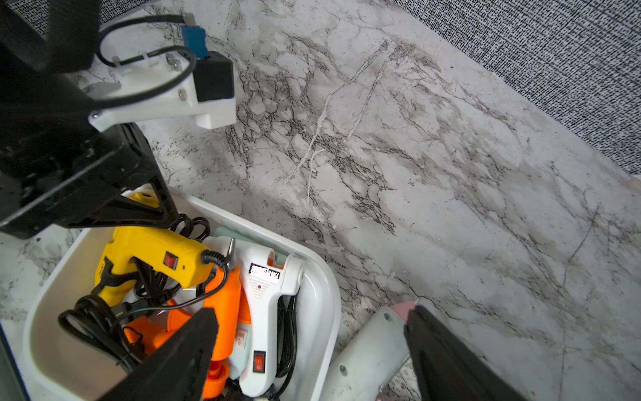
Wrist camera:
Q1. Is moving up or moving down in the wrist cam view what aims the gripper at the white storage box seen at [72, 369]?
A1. Down.

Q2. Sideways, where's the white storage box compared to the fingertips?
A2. Left 20.2 centimeters.

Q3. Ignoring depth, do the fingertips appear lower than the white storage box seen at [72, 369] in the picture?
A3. No.

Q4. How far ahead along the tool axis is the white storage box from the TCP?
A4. Approx. 4.2 centimeters.

